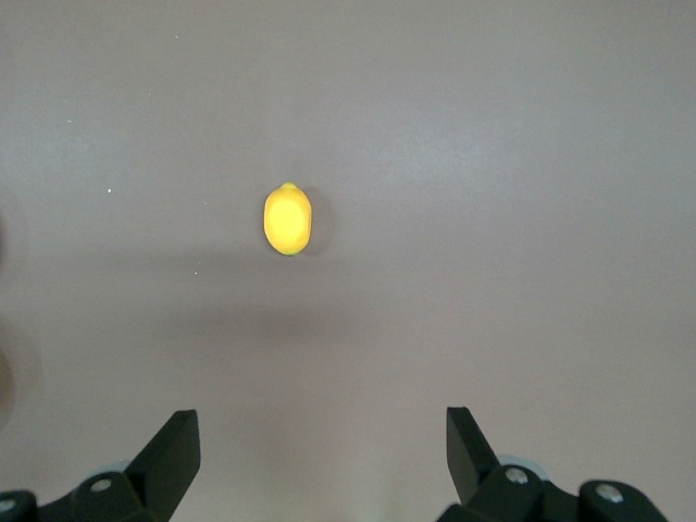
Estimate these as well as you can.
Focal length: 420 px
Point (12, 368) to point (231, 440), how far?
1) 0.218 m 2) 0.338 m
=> 2
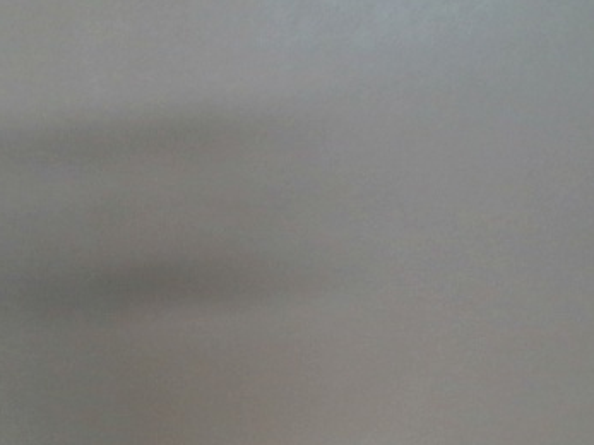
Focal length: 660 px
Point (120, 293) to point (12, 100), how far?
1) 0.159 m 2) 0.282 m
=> 1
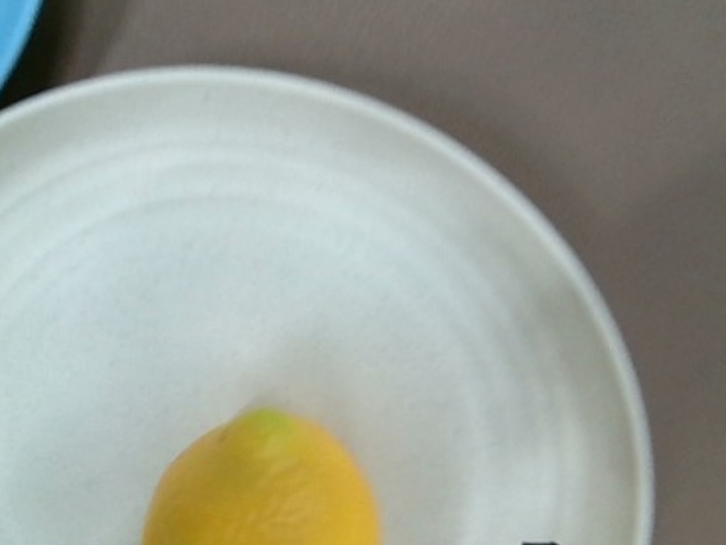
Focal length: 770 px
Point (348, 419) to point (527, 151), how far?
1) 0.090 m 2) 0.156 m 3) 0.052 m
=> 1
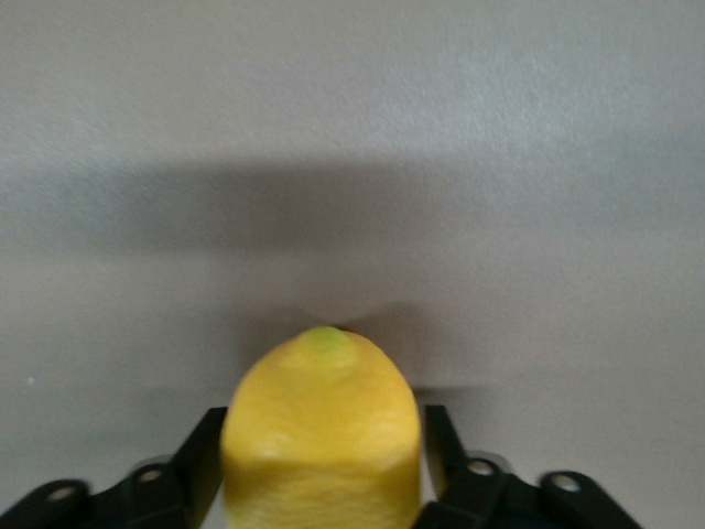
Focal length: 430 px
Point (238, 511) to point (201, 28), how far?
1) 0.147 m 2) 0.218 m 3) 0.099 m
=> 1
